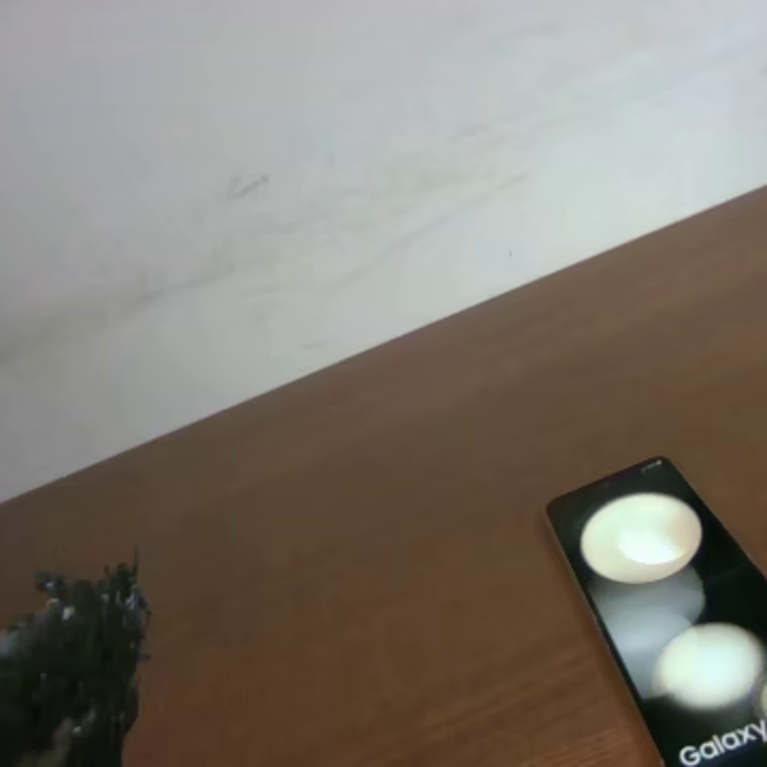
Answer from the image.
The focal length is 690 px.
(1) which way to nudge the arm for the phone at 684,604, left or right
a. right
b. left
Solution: a.
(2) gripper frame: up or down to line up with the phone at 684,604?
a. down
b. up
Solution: a.
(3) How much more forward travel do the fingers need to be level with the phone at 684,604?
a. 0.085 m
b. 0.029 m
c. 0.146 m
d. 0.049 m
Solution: c.
